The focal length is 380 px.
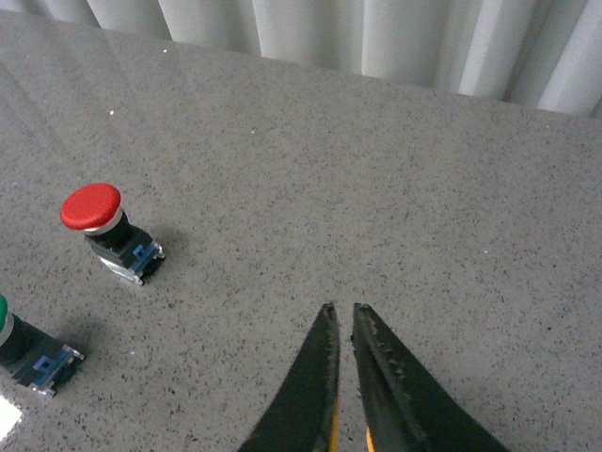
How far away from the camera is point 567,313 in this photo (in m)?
0.248

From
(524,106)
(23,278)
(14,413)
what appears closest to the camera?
(14,413)

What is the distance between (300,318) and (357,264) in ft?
0.201

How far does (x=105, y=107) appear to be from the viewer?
45.3 centimetres

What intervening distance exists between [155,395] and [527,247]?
28.4cm

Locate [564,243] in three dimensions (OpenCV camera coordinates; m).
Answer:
(0.199, 0.010, 0.280)

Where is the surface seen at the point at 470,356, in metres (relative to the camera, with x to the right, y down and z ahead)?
(0.108, 0.080, 0.236)

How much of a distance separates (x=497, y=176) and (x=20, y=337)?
0.370m

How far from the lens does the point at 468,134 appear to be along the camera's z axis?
365 mm

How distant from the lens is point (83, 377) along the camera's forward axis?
0.824ft

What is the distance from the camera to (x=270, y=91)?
0.439 m

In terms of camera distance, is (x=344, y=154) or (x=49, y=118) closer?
(x=344, y=154)

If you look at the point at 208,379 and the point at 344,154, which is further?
the point at 344,154

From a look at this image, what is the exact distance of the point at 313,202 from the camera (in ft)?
1.076

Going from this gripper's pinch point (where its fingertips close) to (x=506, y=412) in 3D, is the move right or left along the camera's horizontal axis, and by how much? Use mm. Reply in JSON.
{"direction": "right", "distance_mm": 111}

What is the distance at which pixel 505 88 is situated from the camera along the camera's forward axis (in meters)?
0.406

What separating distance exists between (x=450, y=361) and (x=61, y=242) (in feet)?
1.068

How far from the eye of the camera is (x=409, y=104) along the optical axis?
40.0cm

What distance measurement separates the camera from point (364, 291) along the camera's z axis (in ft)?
0.888

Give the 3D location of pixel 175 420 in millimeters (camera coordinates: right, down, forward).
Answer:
(-78, 117, 229)

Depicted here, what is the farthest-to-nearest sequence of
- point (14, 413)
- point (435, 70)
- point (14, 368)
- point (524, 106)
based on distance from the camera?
point (435, 70), point (524, 106), point (14, 413), point (14, 368)

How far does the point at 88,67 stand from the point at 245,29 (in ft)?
0.745

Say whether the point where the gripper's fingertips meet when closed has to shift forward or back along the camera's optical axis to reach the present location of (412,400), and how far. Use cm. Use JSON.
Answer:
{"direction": "back", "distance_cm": 3.6}

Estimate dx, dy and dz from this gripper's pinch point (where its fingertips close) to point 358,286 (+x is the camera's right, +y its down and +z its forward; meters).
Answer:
(0.034, 0.019, 0.174)

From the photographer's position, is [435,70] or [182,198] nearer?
[182,198]

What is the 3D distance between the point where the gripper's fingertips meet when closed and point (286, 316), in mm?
170

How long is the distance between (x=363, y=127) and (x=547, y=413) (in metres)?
0.282
